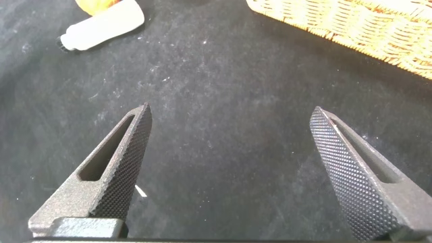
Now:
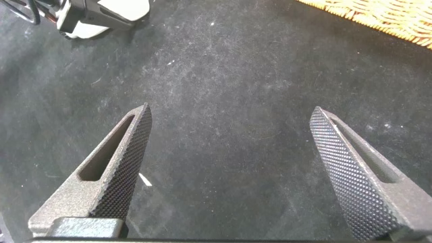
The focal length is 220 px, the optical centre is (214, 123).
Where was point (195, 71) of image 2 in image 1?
[188, 87]
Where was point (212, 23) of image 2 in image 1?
[204, 42]
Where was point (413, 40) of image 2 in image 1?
[385, 60]
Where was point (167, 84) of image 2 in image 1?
[161, 99]
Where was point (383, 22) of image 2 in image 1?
[358, 43]
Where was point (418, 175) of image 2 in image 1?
hidden
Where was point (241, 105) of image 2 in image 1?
[231, 119]
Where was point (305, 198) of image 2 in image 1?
[292, 206]
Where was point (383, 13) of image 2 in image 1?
[357, 35]
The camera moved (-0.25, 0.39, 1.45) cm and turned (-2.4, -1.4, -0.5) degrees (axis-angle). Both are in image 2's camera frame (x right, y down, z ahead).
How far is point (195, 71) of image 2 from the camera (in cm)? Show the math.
In image 1: (188, 87)
Lens distortion: small
With the camera's turn undone = (188, 87) rotated by (2.4, 1.4, 0.5) degrees = (194, 77)
Parallax in y = 77 − 71 = 6 px, too small to triangulate
Depth ≈ 27.0 cm
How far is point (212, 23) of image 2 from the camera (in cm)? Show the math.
In image 1: (204, 42)
Lens distortion: small
With the camera's turn undone = (204, 42) rotated by (2.4, 1.4, 0.5) degrees = (210, 31)
Parallax in y = 31 − 23 = 8 px, too small to triangulate
Depth ≈ 28.1 cm
